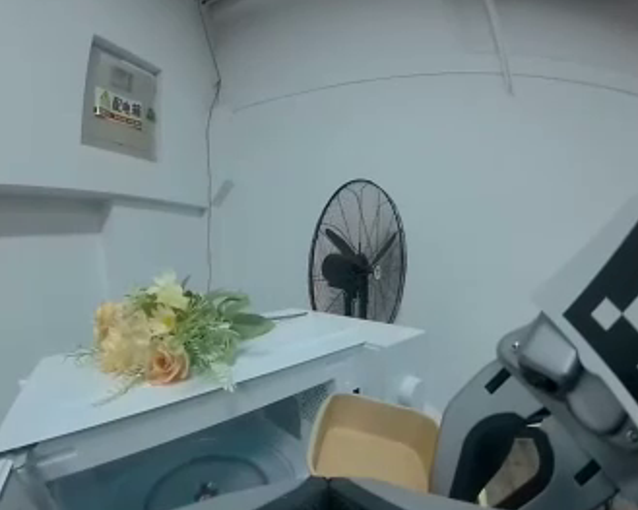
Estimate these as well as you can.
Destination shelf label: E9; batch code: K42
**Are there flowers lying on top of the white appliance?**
Yes, a bunch of flowers is lying on top of it.

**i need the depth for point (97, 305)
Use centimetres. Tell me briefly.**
Estimated at 116.3 cm.

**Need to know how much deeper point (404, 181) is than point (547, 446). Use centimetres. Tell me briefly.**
The gap is 151.9 cm.

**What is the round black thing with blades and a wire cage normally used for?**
Blowing air to cool people or a room

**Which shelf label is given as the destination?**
E9

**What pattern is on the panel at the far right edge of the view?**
Black and white squares

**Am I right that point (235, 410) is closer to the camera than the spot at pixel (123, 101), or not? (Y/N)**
Y

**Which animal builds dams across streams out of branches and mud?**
The beaver

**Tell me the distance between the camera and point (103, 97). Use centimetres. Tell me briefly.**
Roughly 115.8 cm from the viewpoint.

